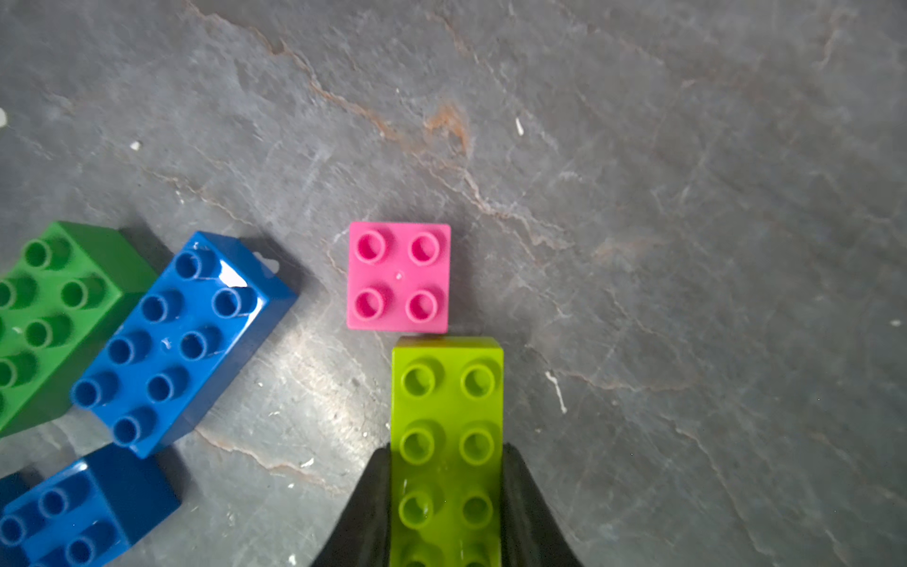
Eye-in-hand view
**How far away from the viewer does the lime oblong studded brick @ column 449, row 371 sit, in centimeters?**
9 centimeters, roughly.

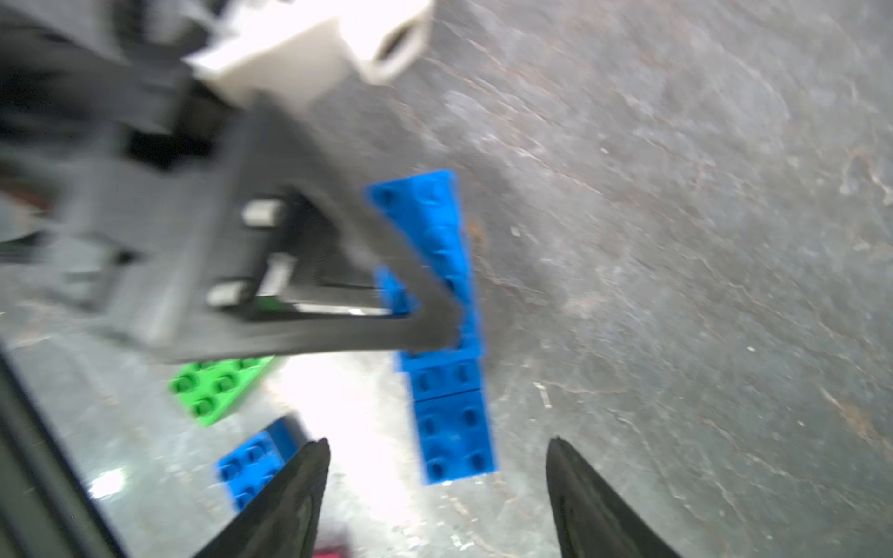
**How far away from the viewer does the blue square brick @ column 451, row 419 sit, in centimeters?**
12 centimeters, roughly.

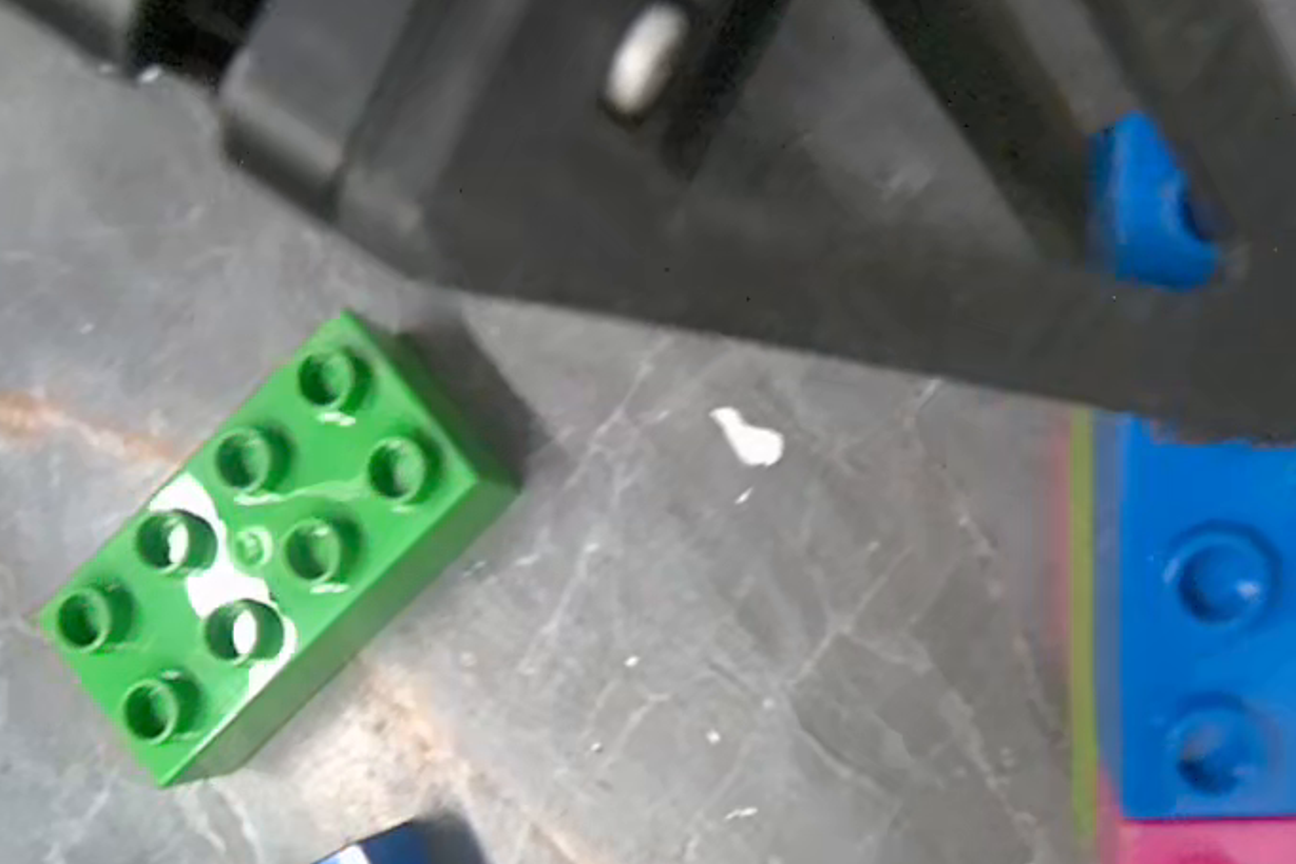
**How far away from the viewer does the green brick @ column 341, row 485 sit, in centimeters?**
18 centimeters, roughly.

